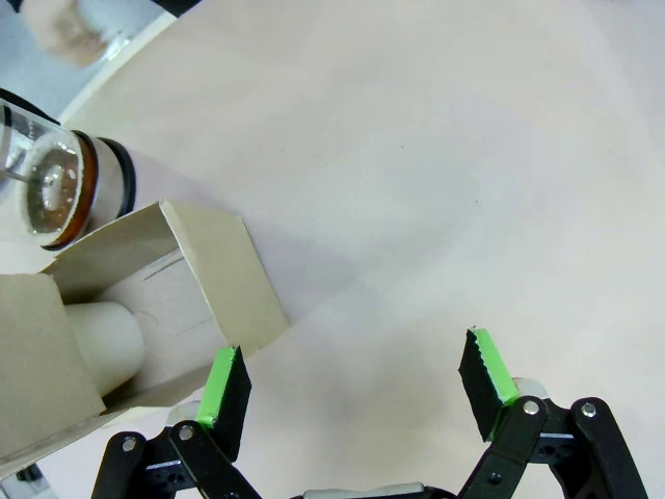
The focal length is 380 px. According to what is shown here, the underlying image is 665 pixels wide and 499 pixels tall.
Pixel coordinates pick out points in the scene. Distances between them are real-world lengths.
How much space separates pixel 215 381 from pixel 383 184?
0.169 meters

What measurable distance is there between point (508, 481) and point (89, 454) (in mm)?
358

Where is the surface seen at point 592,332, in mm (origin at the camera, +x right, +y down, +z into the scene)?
(181, 54, 215)

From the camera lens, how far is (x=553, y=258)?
0.222m

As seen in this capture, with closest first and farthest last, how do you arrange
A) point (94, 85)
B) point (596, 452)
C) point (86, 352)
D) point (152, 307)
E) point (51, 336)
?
point (596, 452) < point (51, 336) < point (86, 352) < point (152, 307) < point (94, 85)

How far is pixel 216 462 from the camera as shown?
3.14 inches

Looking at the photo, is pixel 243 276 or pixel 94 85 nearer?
pixel 243 276

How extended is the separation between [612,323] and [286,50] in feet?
1.024

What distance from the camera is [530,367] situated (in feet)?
0.725

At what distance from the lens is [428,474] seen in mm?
226

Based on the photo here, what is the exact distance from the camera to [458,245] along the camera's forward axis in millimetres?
232

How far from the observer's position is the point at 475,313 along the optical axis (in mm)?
229

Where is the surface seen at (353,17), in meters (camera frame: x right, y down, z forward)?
(0.016, -0.181, 0.248)

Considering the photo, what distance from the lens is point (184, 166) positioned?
260 mm

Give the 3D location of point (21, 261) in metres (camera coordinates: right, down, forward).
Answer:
(-0.308, 0.006, 0.283)

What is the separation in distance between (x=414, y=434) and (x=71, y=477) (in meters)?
0.340

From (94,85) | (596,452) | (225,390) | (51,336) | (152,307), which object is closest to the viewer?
(596,452)

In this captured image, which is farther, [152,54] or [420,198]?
[152,54]

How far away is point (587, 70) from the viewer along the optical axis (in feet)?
0.727

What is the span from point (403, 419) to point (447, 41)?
26.9cm

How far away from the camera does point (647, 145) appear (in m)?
0.212

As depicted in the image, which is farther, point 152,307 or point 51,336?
point 152,307

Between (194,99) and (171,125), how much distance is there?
0.088 feet
